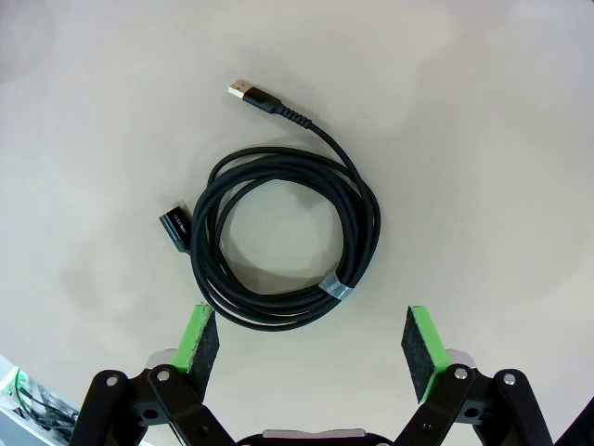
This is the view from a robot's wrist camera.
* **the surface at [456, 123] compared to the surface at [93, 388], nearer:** the surface at [93, 388]
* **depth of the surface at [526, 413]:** 7.0 centimeters
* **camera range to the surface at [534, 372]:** 25.4 centimeters
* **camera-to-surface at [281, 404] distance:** 28.9 centimeters
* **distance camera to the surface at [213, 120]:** 22.1 centimeters
